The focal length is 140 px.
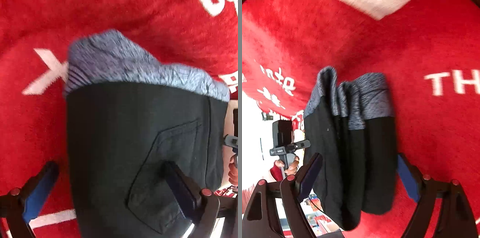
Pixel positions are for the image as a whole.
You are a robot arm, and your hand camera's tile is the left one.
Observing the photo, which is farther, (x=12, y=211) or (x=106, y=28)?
(x=106, y=28)

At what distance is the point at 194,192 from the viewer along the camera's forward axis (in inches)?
2.85

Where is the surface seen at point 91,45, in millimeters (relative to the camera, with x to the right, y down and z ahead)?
(-20, -54, 92)

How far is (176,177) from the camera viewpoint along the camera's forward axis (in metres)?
0.093

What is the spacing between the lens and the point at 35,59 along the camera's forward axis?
122mm

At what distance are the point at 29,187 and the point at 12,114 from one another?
77 millimetres

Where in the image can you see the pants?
[132,140]

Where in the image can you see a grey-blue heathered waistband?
(128, 65)

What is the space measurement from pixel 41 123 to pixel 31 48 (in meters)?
0.082

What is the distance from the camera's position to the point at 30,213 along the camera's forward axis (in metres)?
0.060

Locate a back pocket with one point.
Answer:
(157, 186)

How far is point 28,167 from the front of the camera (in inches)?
4.53

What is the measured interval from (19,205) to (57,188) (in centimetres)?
7.4

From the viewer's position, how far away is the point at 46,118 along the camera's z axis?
5.07 inches

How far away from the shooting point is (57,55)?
133mm

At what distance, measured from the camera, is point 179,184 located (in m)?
0.088

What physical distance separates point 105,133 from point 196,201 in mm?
73

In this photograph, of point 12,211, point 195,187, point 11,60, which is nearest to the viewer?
point 12,211

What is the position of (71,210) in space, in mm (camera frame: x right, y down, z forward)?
(-54, 107, 133)
